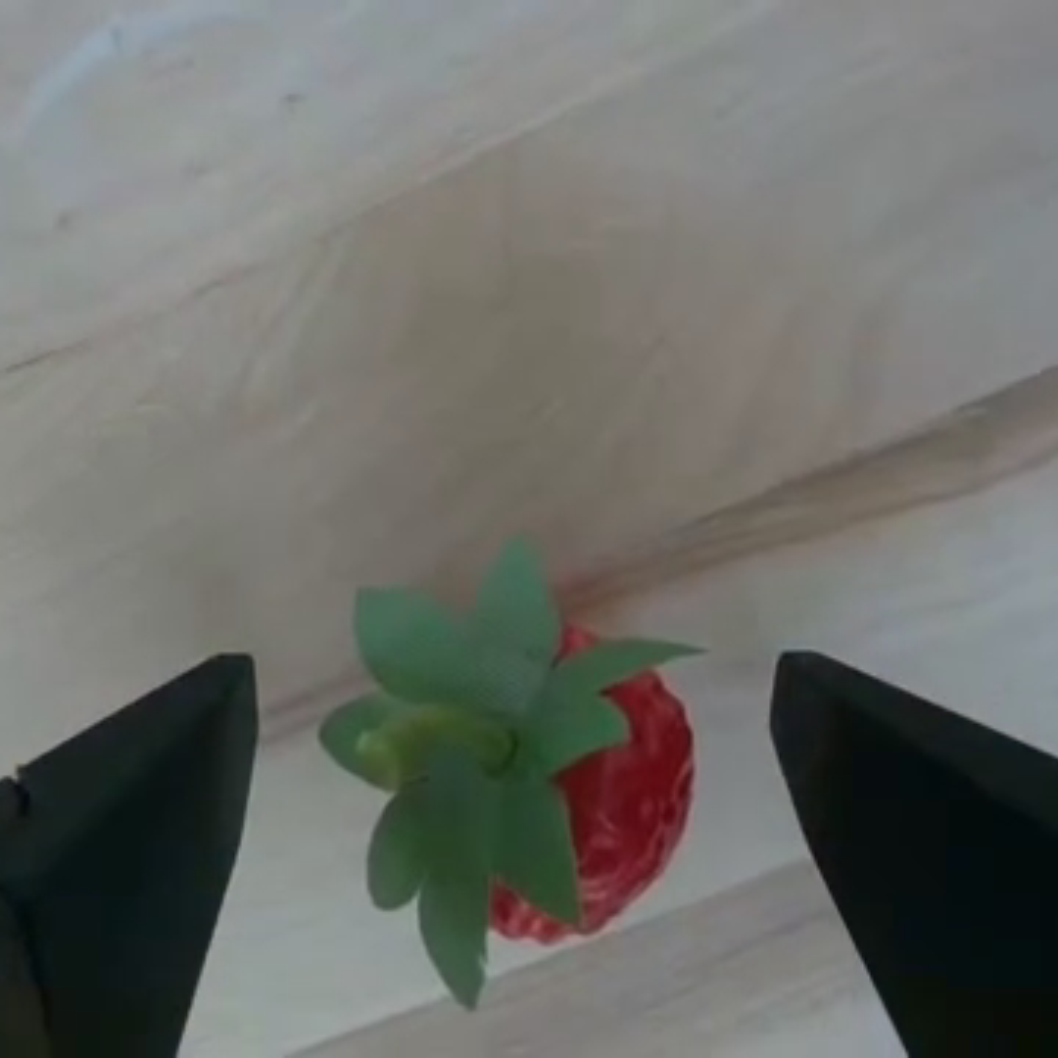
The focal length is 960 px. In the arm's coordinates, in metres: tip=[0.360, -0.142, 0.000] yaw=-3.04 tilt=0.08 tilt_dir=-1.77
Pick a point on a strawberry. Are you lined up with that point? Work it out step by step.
Strawberry: at (553, 786)
Where the gripper would land: (525, 703)
Error right in the picture ≈ 0.001 m
Error up in the picture ≈ -0.003 m
Picture right, in the arm's axes = (cos(yaw), sin(yaw)) = (cos(-3.04), sin(-3.04)) = (-0.995, -0.101)
Picture up, in the arm's axes = (-sin(yaw), cos(yaw)) = (0.101, -0.995)
Move = error right * picture right + error up * picture up = 0.001 * (-0.995, -0.101) + (-0.003) * (0.101, -0.995) = (-0.001, 0.003) m
Target = tip + move = (0.360, -0.142) + (-0.001, 0.003) = (0.359, -0.139) m
Length of the move = sqrt((-0.001)^2 + 0.003^2) = 0.003 m
Lined up (within 0.02 m)? 0.003 < 0.02, so yes
